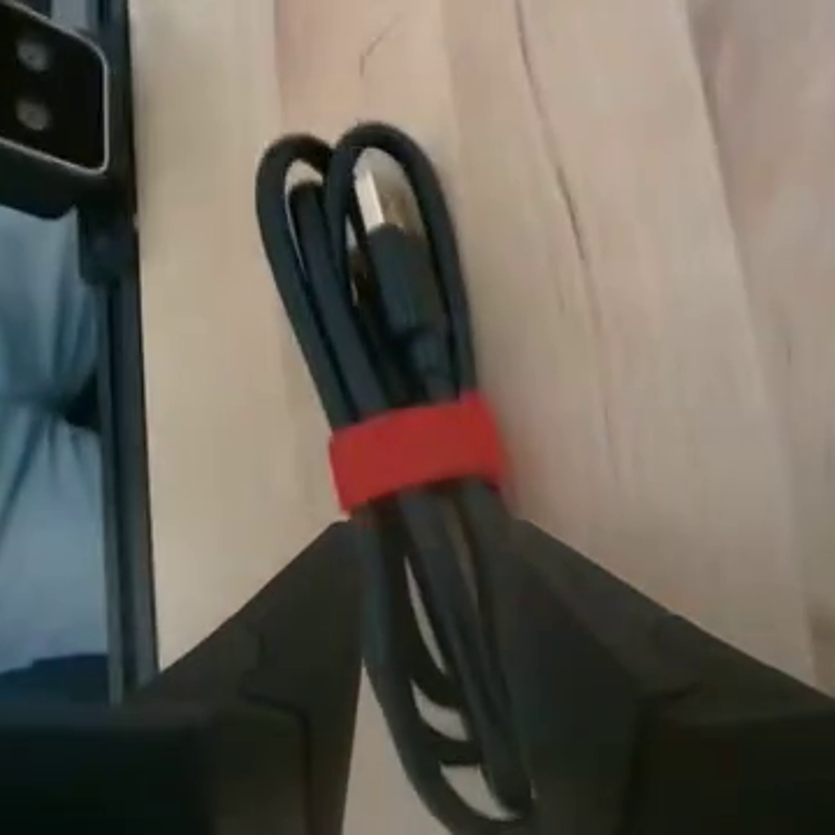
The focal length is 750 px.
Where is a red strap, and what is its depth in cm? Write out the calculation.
Position in the image: (409, 448)
Edge pixels: (331, 465), (498, 436)
Apparent size = sqrt((498 - 331)^2 + (465 - 436)^2) = 169 px
Actual size ≈ 2.9 cm
Distance = focal length * actual size / apparent size = 750 * 2.9 / 169 = 12.9 cm
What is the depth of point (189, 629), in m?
0.184
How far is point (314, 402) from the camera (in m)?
0.167
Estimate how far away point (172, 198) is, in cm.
20.4
